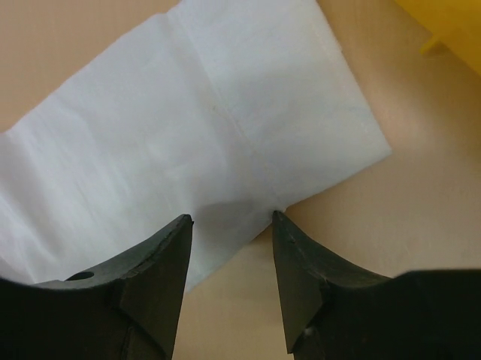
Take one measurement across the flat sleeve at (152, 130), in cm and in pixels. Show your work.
Real span: about 13.1 cm
Edges: (100, 54), (236, 252)
Span in pixels = sqrt((236 - 100)^2 + (252 - 54)^2) = 240 px
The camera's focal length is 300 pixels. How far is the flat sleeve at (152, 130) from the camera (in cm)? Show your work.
Depth = focal length * real span / span in pixels = 300 * 13.1 / 240 = 16.4 cm
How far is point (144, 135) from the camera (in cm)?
16.1
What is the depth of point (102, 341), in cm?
6.0
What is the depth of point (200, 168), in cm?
15.6
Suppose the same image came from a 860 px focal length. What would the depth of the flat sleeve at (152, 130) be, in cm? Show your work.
Depth = focal length * real span / span in pixels = 860 * 13.1 / 240 = 46.9 cm
